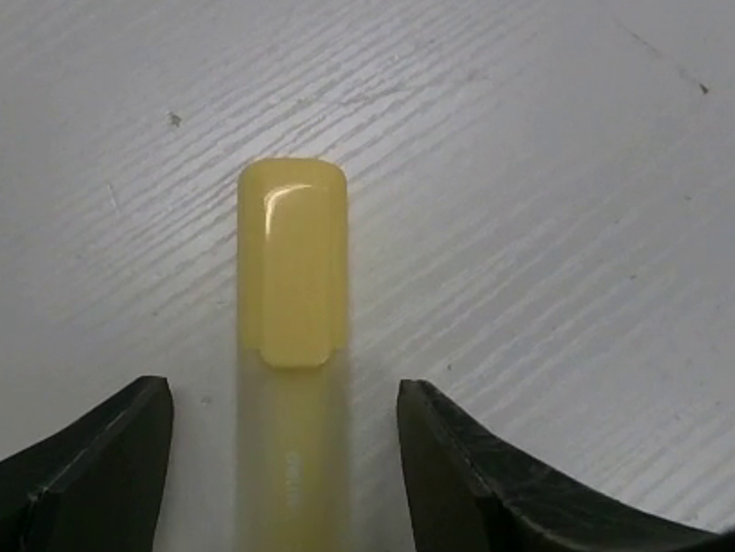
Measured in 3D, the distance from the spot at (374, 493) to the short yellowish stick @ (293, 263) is 2.1 in.
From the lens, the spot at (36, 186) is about 6.1 in away.
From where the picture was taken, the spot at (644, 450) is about 6.3 in away.
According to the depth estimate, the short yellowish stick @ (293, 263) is 5.7 in from the camera.
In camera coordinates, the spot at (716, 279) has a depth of 6.6 in.
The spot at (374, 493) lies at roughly 6.0 in from the camera.
